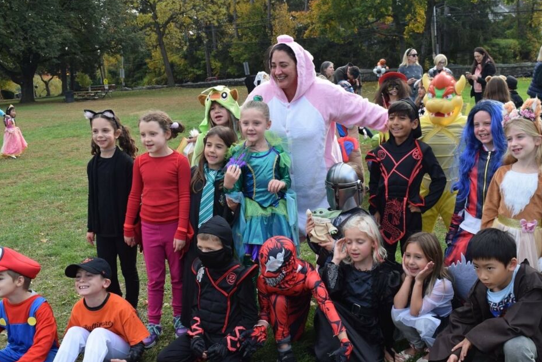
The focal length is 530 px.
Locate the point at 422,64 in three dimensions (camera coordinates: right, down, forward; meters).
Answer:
(9.19, -7.03, 32.05)

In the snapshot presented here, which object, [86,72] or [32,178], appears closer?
[32,178]

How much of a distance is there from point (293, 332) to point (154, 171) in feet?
5.27

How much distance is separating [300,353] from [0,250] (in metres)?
2.24

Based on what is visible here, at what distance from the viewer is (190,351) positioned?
3572 millimetres

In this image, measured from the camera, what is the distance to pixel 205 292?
368 centimetres

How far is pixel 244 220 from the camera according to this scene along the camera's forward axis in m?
3.88

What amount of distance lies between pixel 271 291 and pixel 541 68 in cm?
981

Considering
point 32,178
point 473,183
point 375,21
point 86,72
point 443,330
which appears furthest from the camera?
point 86,72

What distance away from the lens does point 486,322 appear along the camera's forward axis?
3.07m

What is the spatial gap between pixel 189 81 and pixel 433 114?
139 ft

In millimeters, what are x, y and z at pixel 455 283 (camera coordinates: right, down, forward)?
(1311, 728, 3751)

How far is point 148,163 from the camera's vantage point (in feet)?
13.4

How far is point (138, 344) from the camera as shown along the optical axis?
3.70 m

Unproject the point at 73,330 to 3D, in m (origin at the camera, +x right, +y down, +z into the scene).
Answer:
(-1.34, 1.01, 3.62)

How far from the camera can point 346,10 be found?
31924mm

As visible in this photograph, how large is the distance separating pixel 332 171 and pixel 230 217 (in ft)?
2.73

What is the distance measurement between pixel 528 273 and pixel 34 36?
34.8 meters

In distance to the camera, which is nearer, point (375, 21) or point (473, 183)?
point (473, 183)

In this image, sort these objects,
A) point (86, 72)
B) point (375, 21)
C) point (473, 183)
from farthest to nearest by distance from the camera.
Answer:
point (86, 72)
point (375, 21)
point (473, 183)

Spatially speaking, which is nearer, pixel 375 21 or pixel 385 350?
pixel 385 350

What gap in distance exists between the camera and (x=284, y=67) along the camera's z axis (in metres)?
4.04

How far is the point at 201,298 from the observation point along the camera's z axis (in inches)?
145
